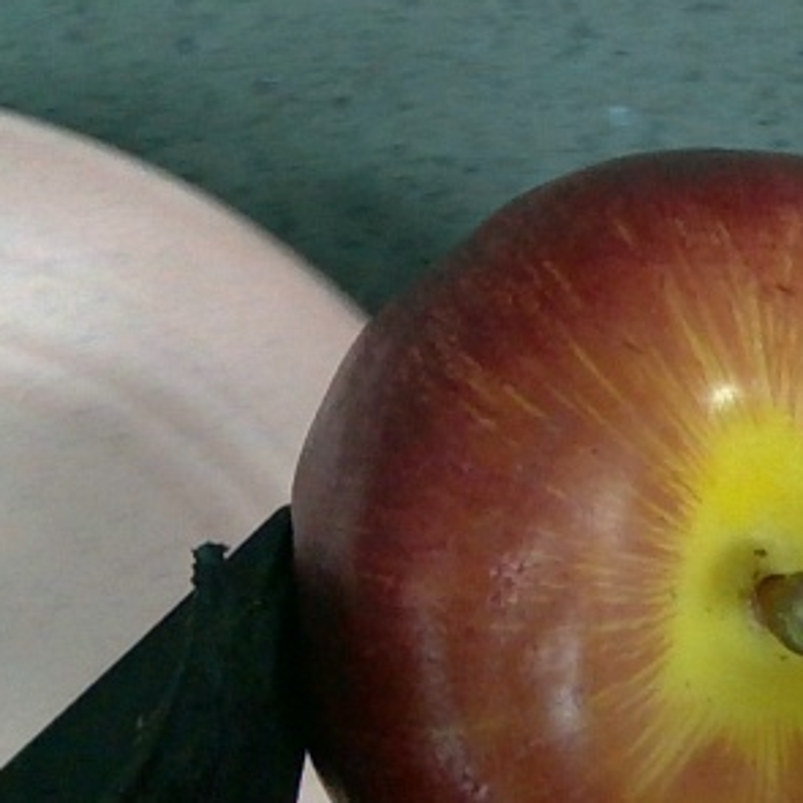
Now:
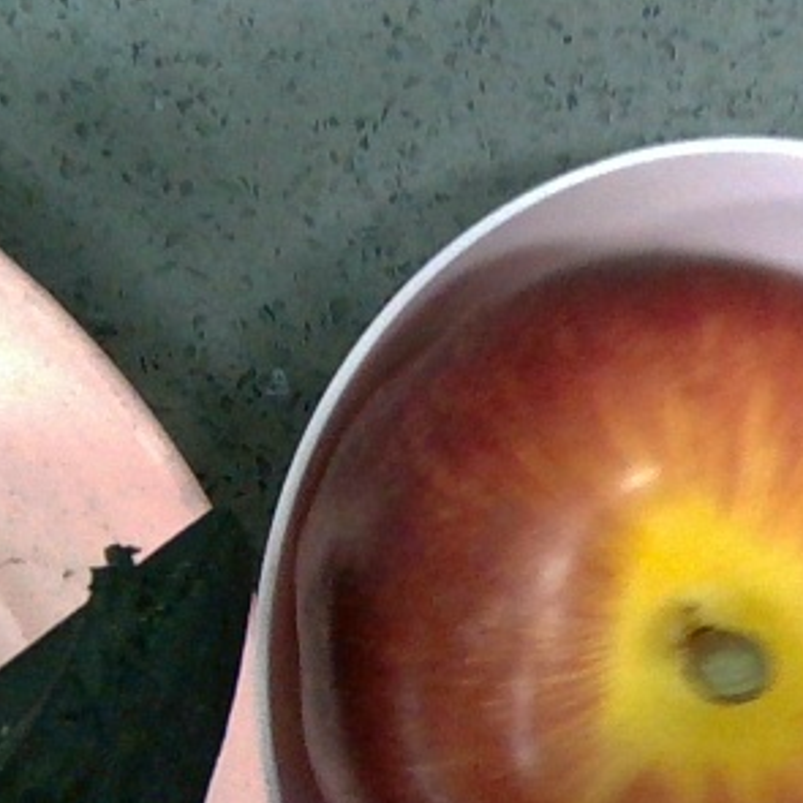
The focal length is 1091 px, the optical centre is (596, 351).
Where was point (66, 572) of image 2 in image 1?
hidden
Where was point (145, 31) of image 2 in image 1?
[395, 142]
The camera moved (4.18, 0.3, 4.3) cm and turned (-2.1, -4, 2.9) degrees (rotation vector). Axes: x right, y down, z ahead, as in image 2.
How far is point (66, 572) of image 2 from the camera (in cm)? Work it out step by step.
Same point in image 1: hidden, so can't triangulate
Estimated depth ≈ 13.9 cm
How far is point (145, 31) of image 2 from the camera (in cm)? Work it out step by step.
Same point in image 1: (395, 142)
Lens distortion: small
Corrected for the turn = (395, 142) rotated by (2.1, 4, -2.9) degrees = (460, 111)
Parallax in x = 460 - 145 = 315 px
Pixels from centre = 460 - 596 = -136 px
Depth = (focal length * move right - pixels from centre * move ahead) / parallax = (1091 * 4.18 - (-136) * 4.3) / 315 = (4560.38 - (-584.8)) / 315 = 5145.18 / 315 = 16.3 cm
